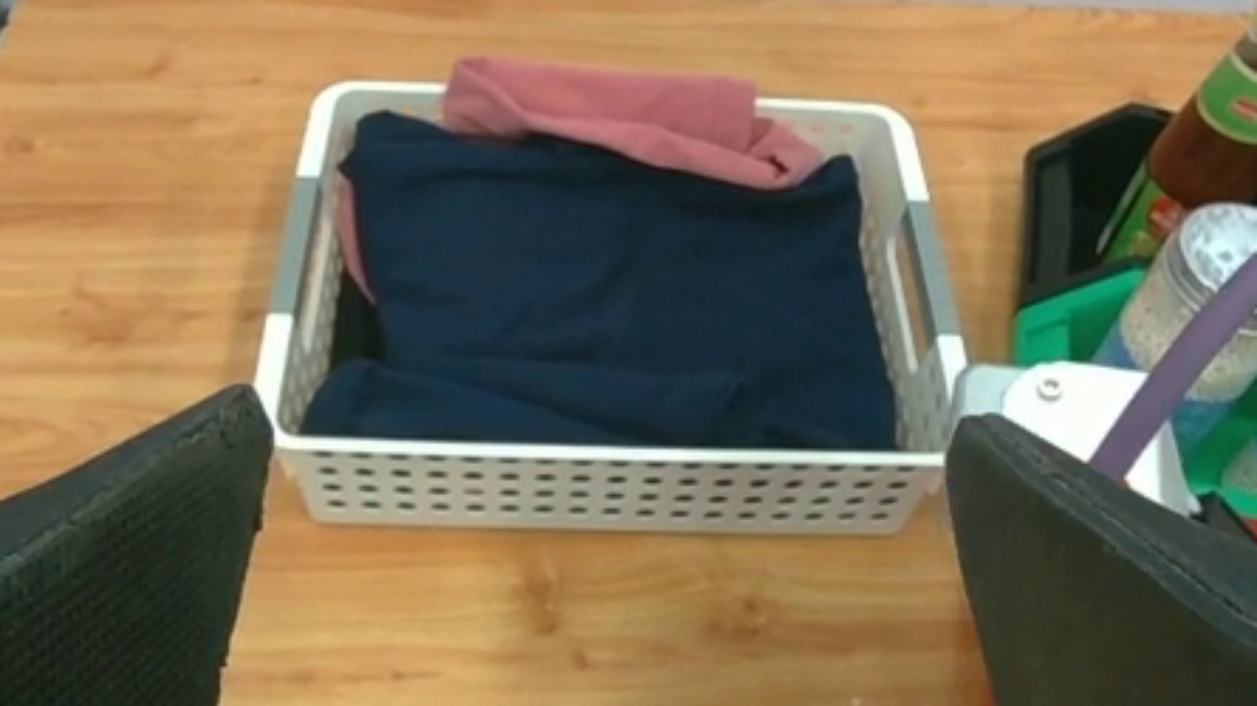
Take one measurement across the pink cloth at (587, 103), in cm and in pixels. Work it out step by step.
Real size ≈ 18.1 cm
Edge pixels: (450, 78), (811, 145)
Size in pixels = √((811 − 450)² + (145 − 78)²) = 367 px
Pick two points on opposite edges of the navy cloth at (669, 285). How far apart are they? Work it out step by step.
Real size ≈ 23.5 cm
Edge pixels: (368, 275), (864, 293)
Size in pixels = √((864 − 368)² + (293 − 275)²) = 496 px
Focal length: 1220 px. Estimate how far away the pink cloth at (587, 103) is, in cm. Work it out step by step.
Depth = focal length × real size ÷ size in pixels = 1220 × 18.1 ÷ 367 = 60.2 cm
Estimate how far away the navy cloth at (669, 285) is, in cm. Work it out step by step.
Depth = focal length × real size ÷ size in pixels = 1220 × 23.5 ÷ 496 = 57.8 cm
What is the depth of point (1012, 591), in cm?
12.8
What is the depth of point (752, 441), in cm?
50.2
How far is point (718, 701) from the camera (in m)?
0.507
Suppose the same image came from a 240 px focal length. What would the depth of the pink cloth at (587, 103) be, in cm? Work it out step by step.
Depth = focal length × real size ÷ size in pixels = 240 × 18.1 ÷ 367 = 11.8 cm
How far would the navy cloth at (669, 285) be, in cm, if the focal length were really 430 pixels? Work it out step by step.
Depth = focal length × real size ÷ size in pixels = 430 × 23.5 ÷ 496 = 20.4 cm
